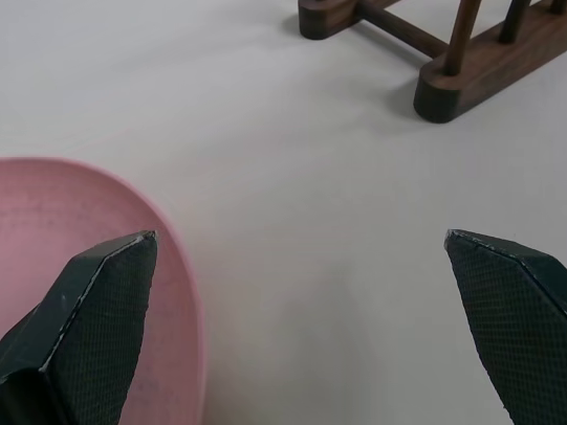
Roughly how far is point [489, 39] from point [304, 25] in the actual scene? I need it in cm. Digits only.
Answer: 11.0
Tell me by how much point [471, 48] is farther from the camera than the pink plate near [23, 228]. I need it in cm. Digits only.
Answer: 3.3
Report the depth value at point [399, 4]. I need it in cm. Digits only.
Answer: 28.4
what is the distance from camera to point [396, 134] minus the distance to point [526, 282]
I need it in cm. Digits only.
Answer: 14.0
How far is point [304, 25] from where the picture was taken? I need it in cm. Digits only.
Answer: 26.7
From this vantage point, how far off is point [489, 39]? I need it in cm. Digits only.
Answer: 22.1
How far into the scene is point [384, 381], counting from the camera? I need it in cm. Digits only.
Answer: 13.8
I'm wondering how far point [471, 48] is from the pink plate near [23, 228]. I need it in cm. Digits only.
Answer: 24.1
